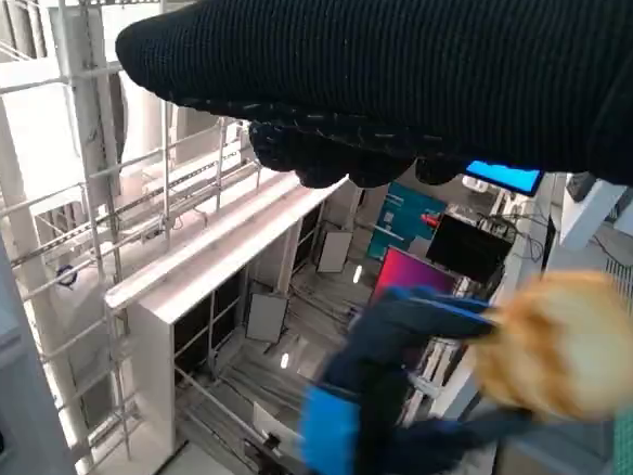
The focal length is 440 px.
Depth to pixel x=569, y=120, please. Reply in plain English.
The range from the camera to pixel x=569, y=120 is 66 mm.
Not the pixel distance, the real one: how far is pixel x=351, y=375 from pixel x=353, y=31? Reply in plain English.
The 3D distance between pixel x=351, y=375 and pixel x=353, y=31 comes to 174 mm.
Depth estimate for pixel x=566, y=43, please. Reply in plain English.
In camera coordinates, pixel x=566, y=43 has a depth of 63 mm.
